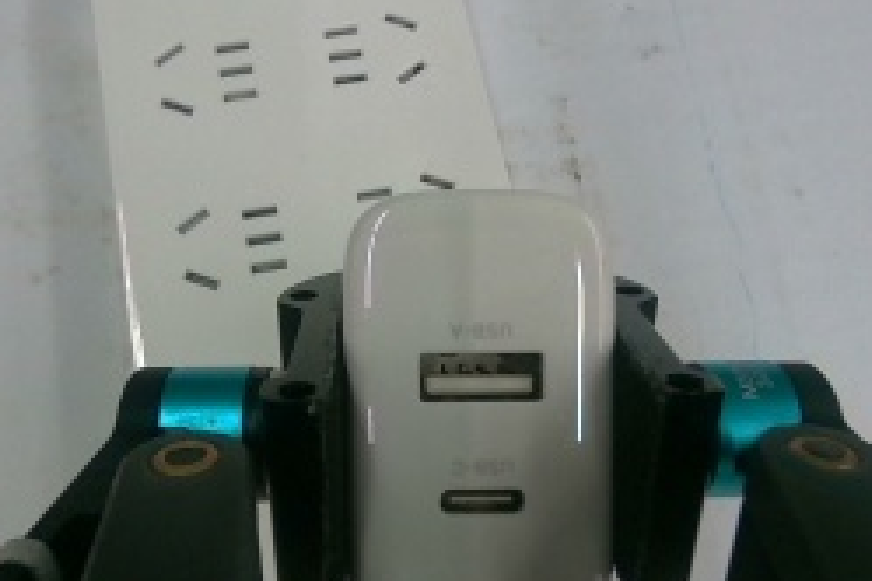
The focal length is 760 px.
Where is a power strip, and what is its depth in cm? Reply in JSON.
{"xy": [292, 89], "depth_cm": 17.1}
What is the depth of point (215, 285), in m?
0.160
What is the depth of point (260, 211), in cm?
16.4
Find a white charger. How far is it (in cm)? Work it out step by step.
Position in the image: (478, 295)
Endpoints: (355, 421), (611, 421)
Size in the image = 611 − 355 = 256 px
Physical size ≈ 3.2 cm
Distance from the camera = focal length × physical size / size in the image = 760 × 3.2 / 256 = 9.5 cm
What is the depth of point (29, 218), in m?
0.192
